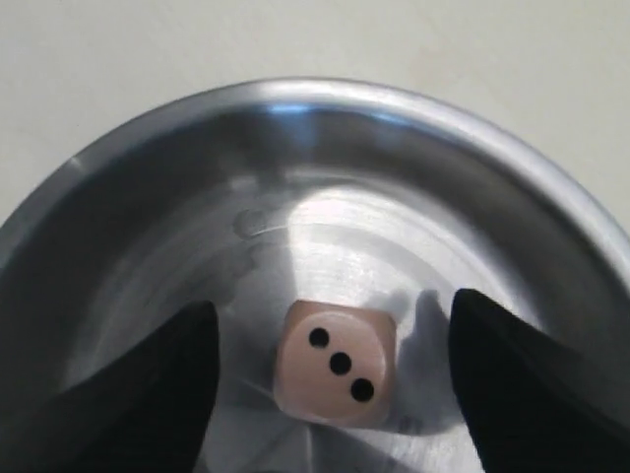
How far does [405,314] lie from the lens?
15.1 centimetres

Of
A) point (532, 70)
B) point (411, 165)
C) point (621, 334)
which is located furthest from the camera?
point (532, 70)

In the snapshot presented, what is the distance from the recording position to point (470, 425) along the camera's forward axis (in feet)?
0.356

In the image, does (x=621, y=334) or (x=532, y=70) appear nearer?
(x=621, y=334)

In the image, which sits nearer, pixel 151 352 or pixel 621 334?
pixel 151 352

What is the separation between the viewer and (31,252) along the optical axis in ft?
0.406

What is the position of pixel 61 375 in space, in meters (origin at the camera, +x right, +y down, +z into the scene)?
(-0.075, 0.047, 0.145)

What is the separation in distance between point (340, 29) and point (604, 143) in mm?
96

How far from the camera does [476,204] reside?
139mm

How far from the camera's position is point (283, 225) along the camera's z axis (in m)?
0.158

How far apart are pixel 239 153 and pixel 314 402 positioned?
0.235 feet

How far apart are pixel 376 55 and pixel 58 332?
134 millimetres

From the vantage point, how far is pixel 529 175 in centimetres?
11.9

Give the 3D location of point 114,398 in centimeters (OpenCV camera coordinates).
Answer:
(-3.0, 2.7, 7.4)

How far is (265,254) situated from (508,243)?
73 mm

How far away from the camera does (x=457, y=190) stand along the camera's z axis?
14.0cm

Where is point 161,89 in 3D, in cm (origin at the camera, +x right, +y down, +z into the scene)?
(-5.4, -4.6, 17.4)

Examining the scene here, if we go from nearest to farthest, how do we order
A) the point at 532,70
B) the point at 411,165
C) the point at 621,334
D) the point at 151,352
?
1. the point at 151,352
2. the point at 621,334
3. the point at 411,165
4. the point at 532,70

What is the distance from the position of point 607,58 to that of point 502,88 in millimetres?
36

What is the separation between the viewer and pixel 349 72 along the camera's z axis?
6.68 inches

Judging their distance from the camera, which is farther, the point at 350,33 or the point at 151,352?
the point at 350,33

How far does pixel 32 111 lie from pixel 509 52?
0.554 ft

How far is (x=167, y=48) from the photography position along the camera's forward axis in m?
0.177
